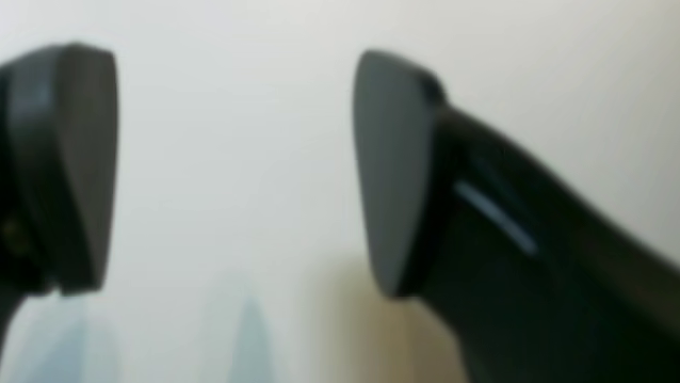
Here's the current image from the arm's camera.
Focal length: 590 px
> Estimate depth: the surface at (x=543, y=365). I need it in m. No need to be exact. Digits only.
0.07
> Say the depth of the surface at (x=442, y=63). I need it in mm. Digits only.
196
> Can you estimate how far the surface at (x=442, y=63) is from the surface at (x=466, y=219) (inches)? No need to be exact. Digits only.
5
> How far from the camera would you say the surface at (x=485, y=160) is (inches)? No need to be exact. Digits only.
3
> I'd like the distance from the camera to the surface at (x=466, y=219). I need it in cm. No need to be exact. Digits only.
8
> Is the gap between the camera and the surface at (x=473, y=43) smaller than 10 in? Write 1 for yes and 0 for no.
1
